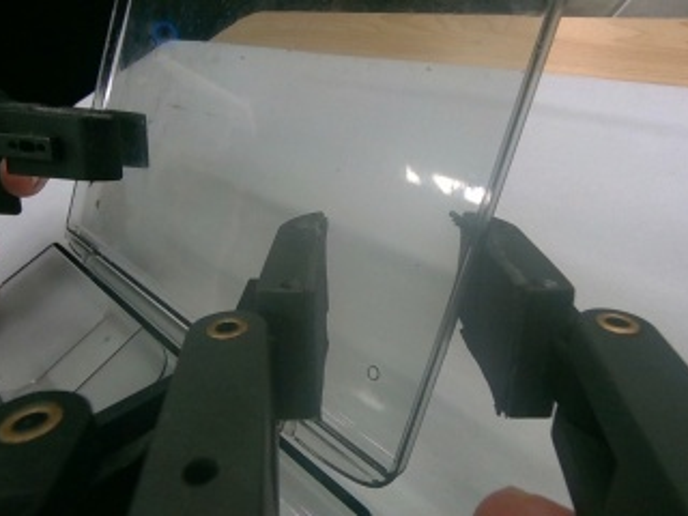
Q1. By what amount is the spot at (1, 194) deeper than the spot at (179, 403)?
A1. 0.166 meters

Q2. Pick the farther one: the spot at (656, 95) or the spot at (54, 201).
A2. The spot at (54, 201)

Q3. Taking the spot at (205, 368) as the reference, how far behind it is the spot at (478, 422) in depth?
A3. 0.075 meters

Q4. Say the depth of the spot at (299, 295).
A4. 0.075 meters

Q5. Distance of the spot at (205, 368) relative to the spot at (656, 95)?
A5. 0.231 meters

